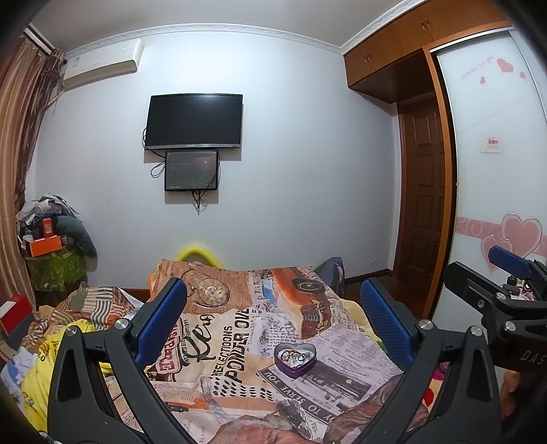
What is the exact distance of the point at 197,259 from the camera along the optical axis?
4.911ft

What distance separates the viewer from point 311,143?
1677mm

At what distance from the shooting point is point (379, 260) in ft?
6.97

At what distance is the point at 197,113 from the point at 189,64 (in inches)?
20.71

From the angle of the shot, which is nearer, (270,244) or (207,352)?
(207,352)

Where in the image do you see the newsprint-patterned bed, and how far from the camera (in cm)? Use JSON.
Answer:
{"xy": [239, 342], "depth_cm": 46.9}

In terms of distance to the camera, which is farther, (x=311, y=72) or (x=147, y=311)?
(x=311, y=72)

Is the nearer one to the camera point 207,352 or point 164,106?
point 207,352

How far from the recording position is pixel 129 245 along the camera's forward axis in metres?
1.34

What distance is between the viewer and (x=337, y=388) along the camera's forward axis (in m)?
0.31

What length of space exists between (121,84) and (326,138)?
1.87m

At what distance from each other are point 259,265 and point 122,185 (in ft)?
4.18

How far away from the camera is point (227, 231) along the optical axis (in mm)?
1573

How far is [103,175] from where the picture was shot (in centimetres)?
120.0

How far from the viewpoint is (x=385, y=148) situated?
1.93 meters

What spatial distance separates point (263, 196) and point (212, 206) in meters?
0.40

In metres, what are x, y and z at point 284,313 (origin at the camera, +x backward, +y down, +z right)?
(-0.609, 0.288, 0.034)

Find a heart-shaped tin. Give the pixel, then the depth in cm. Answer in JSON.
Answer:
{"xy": [295, 359], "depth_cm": 40.3}

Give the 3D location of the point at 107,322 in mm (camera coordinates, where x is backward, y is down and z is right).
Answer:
(-620, 452, -734)
